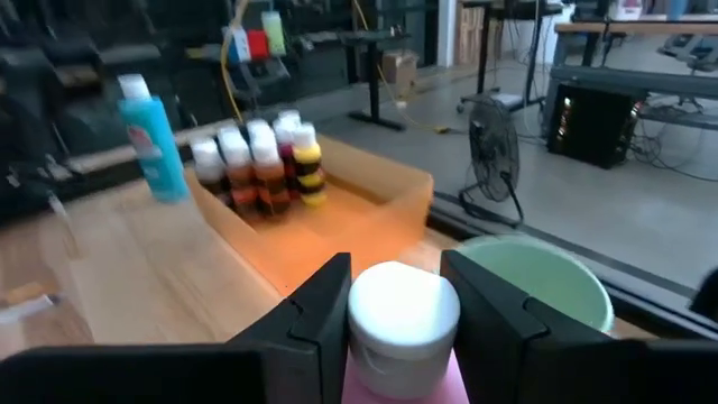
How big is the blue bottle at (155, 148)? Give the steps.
Real span ≈ 17.1 cm
Endpoints: (129, 74), (174, 200)
Apparent span = sqrt((174 - 129)^2 + (200 - 74)^2) = 134 px
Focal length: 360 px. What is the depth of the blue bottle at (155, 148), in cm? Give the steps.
Distance from the camera = focal length * real span / apparent span = 360 * 17.1 / 134 = 45.9 cm
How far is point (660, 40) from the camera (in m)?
3.425
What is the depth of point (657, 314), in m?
0.277
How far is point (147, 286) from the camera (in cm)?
35.7
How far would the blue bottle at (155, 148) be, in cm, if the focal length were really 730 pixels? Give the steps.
Distance from the camera = focal length * real span / apparent span = 730 * 17.1 / 134 = 93.2 cm
